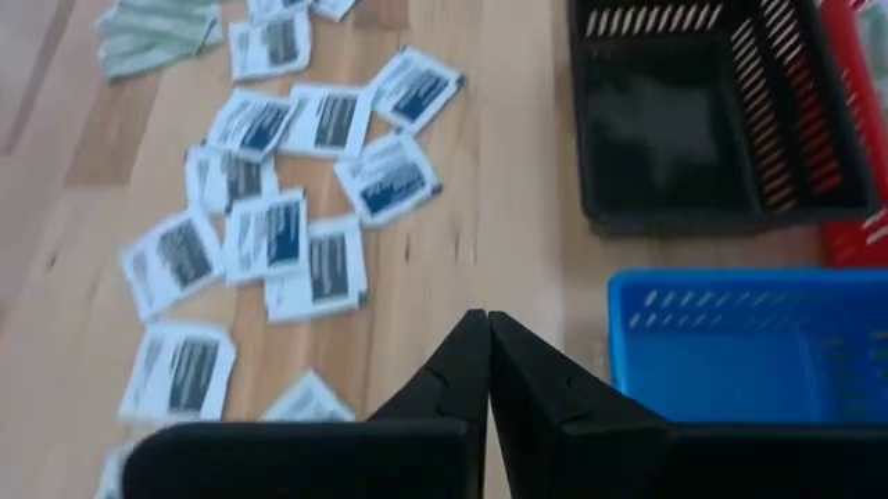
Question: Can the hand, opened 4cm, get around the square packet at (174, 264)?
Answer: no

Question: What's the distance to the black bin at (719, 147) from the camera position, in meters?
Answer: 0.244m

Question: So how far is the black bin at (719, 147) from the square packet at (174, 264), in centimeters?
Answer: 31.0cm

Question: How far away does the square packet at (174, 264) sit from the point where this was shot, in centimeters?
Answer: 25.5cm

